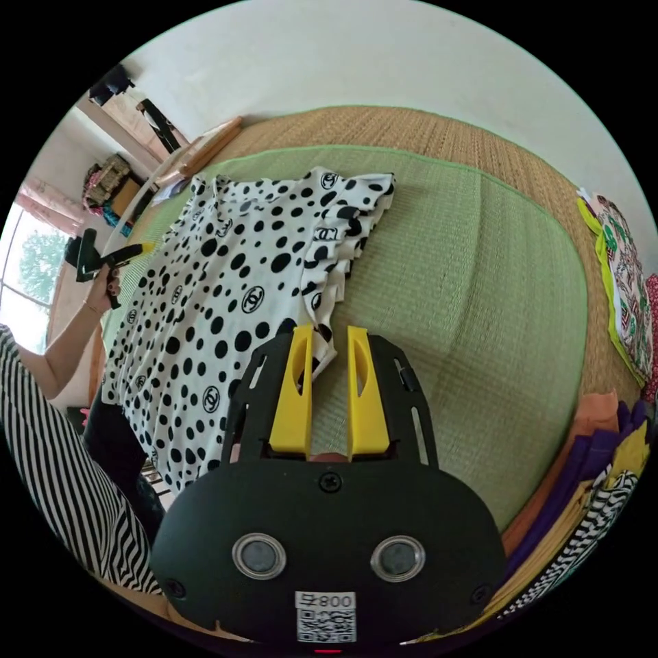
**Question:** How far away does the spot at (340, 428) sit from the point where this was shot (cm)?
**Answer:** 20.3 cm

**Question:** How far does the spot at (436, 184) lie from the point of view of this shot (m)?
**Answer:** 0.222 m

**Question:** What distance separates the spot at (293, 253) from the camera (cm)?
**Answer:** 25.4 cm

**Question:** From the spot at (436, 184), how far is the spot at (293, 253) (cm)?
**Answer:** 25.8 cm

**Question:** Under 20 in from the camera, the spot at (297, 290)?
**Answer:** yes

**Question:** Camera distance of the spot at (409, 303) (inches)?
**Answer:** 8.2 in

